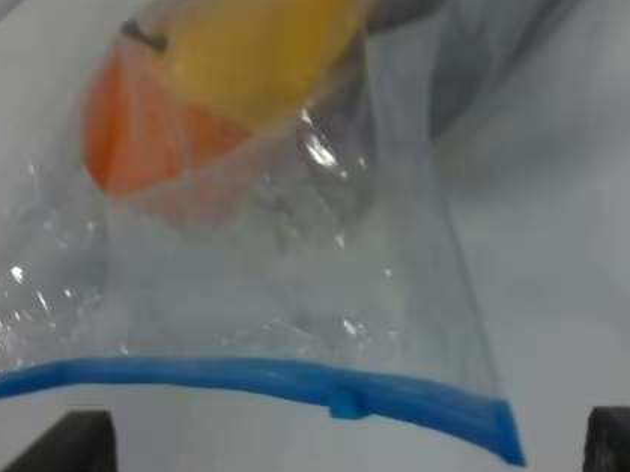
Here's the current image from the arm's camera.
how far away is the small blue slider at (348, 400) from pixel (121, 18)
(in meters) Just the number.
0.393
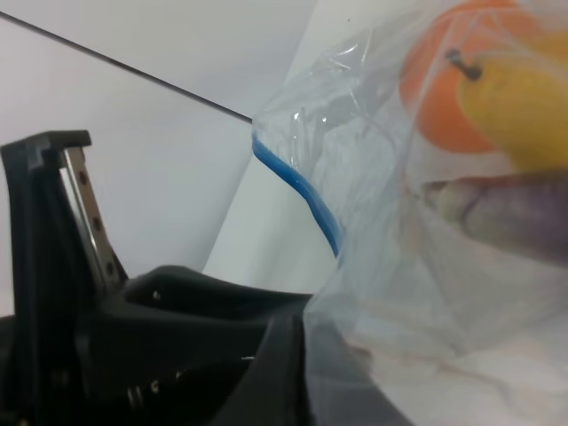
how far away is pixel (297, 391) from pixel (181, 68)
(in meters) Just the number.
0.647
